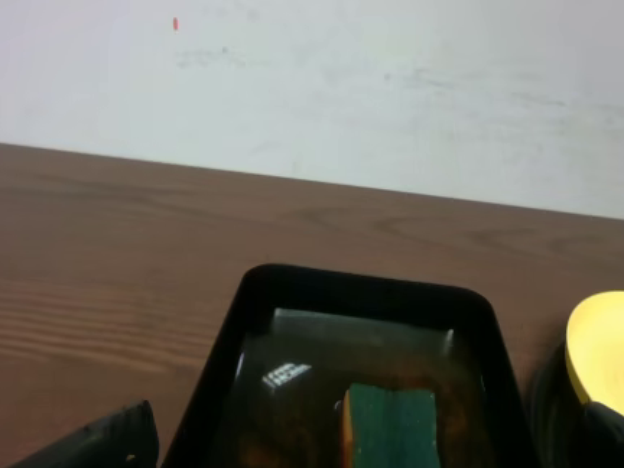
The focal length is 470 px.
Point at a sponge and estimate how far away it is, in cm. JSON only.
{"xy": [395, 455], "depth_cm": 24.2}
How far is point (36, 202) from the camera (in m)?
0.472
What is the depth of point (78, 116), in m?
0.557
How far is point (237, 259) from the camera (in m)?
0.434
